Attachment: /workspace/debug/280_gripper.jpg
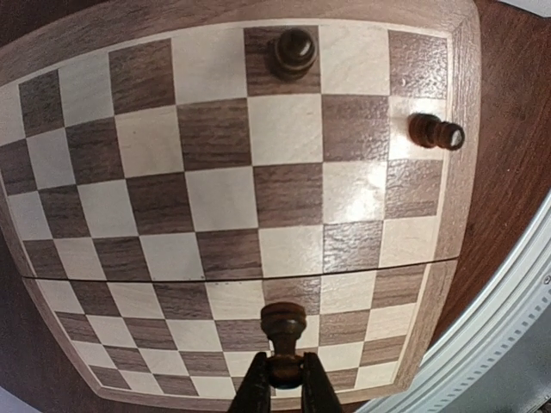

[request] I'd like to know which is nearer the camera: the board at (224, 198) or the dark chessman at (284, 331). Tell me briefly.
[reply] The dark chessman, I think.
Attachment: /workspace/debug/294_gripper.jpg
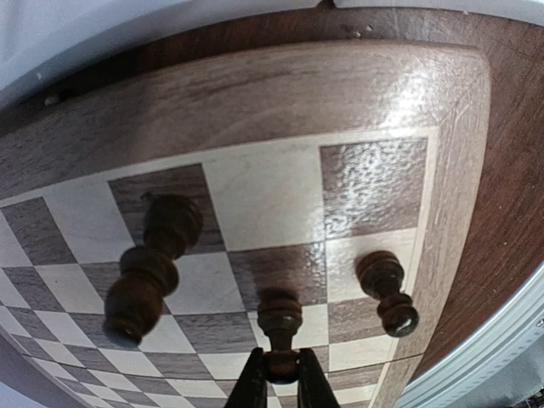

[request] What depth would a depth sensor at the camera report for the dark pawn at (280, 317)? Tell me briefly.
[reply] Estimated at 9.1 cm.
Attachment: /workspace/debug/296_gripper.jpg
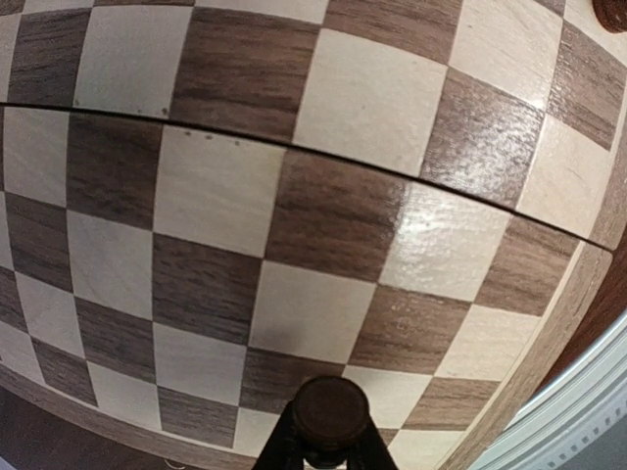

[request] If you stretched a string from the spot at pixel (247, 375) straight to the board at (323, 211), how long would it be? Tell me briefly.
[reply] Looks like 5.9 cm.
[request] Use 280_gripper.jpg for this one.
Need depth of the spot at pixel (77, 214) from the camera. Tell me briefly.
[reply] I'd say 12.7 cm.
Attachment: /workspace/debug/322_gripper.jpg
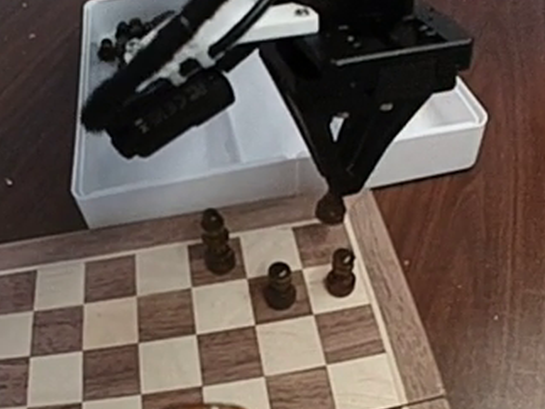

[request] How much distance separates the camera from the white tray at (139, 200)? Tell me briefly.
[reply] The camera is 33.9 cm from the white tray at (139, 200).
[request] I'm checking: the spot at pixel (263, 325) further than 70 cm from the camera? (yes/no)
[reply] no
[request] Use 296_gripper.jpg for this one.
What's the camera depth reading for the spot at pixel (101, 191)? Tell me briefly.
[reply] 7.5 cm from the camera.
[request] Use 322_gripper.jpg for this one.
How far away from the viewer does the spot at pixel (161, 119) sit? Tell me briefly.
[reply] That's 21.6 cm.
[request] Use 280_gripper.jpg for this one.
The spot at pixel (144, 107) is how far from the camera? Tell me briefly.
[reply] It's about 11.0 cm away.
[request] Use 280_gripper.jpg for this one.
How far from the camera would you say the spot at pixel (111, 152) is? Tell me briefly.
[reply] I'd estimate 11.7 cm.
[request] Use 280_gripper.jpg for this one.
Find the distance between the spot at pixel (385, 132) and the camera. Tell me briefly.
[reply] It's about 12.0 cm away.
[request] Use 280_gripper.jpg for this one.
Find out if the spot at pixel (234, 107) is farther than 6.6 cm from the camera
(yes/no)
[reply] yes
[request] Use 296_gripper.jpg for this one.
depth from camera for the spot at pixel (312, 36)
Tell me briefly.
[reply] That's 6.3 cm.
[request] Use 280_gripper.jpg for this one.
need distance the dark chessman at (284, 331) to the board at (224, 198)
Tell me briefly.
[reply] About 6.6 cm apart.
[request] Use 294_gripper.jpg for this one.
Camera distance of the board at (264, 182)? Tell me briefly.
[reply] Looks like 7.5 cm.
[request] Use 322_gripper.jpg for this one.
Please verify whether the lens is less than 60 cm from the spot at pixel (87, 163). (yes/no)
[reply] yes
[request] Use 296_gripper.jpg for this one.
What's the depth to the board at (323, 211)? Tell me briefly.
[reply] Its depth is about 7.8 cm.
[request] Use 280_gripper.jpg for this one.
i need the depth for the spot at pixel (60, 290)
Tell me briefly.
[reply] About 14.6 cm.
